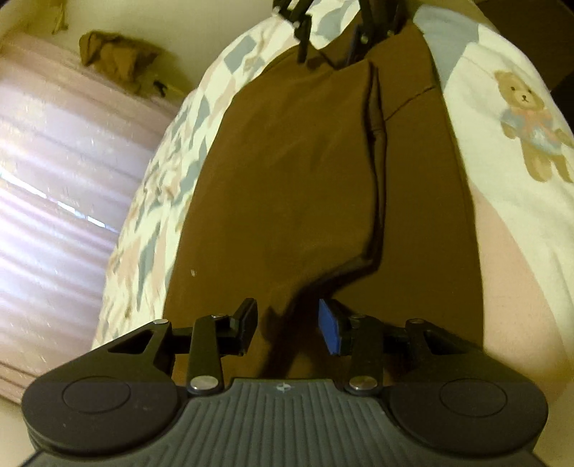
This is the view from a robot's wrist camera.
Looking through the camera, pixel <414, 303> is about 11.1 cm away.
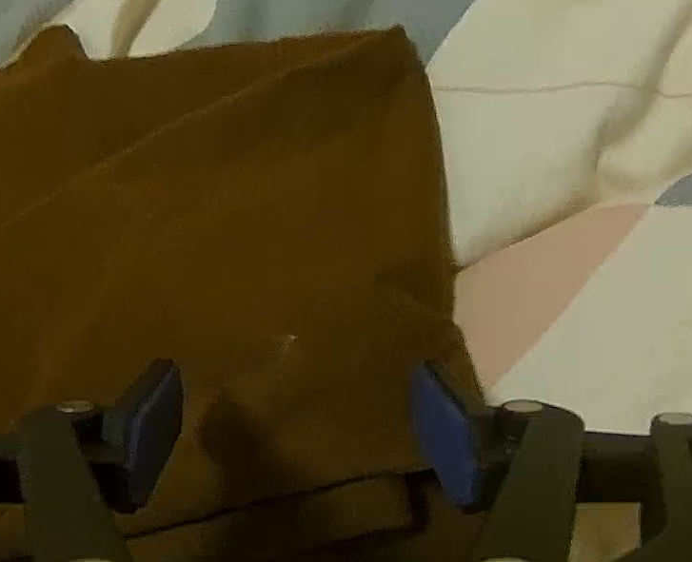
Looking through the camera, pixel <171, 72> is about 25.3 cm away.
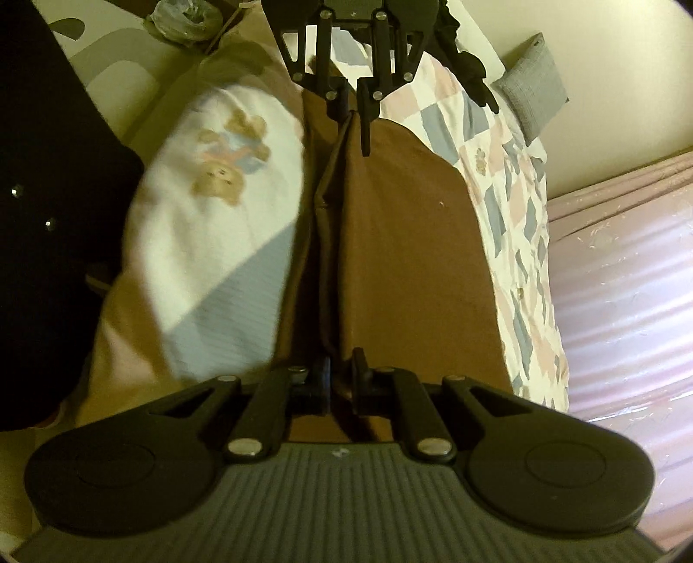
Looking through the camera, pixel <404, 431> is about 6.4 cm away.
